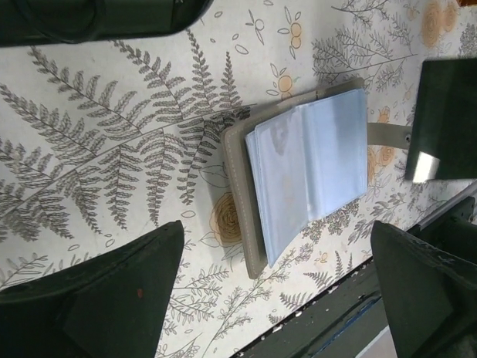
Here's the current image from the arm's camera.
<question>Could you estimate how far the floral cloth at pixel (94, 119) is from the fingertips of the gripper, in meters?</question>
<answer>Around 0.103 meters.</answer>
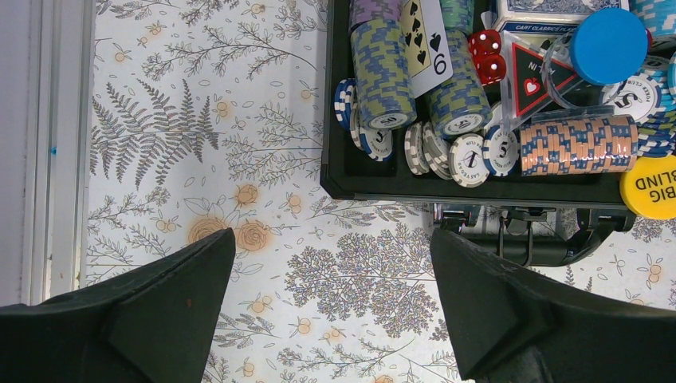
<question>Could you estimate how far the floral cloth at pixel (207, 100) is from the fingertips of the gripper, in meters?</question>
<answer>Around 0.230 meters.</answer>
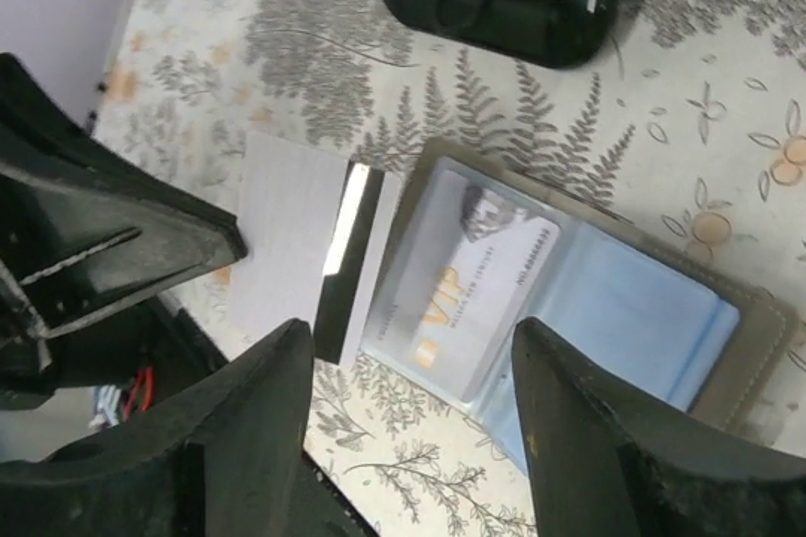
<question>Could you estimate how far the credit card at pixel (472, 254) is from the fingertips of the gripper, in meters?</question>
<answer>Around 0.118 meters.</answer>
